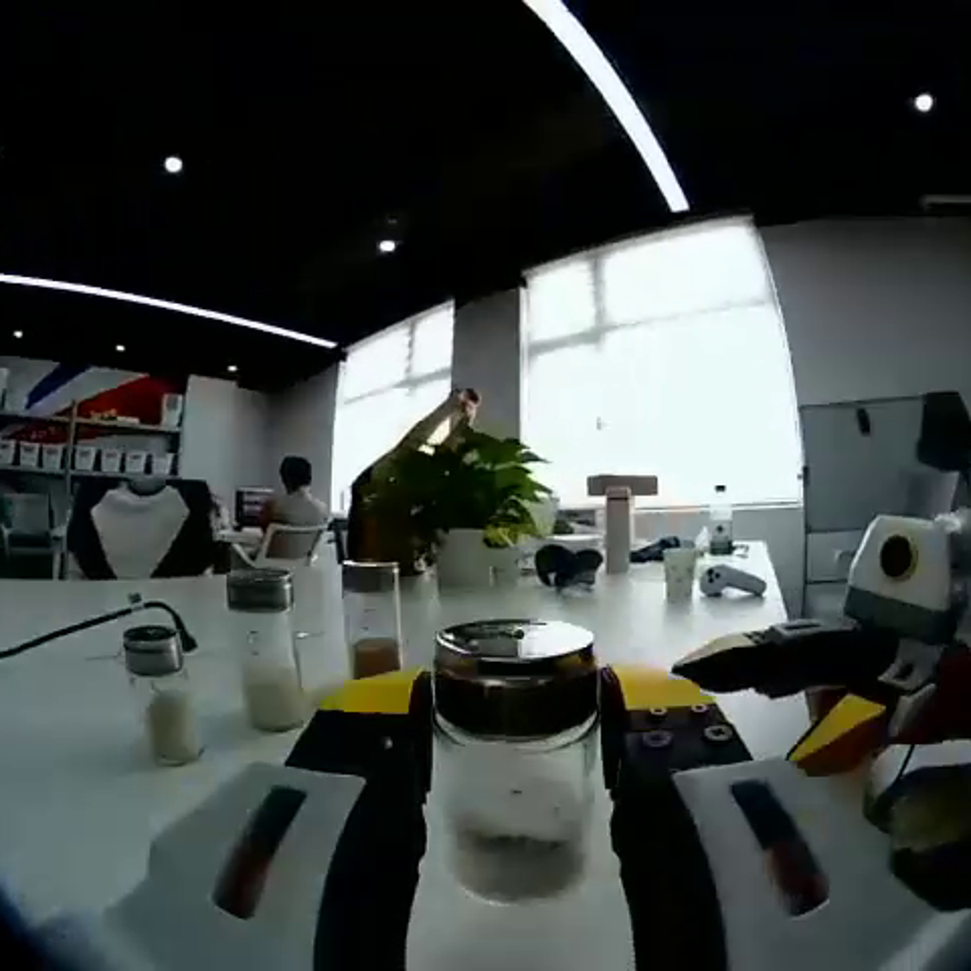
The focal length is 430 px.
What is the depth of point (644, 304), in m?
2.378
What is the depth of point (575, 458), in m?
2.606
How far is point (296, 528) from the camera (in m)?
2.256
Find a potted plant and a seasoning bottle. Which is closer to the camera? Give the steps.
Potted plant: at (454, 500), depth ≈ 92.1 cm
Seasoning bottle: at (259, 595), depth ≈ 25.0 cm
Compare the depths: 25.0 < 92.1
Closer: seasoning bottle
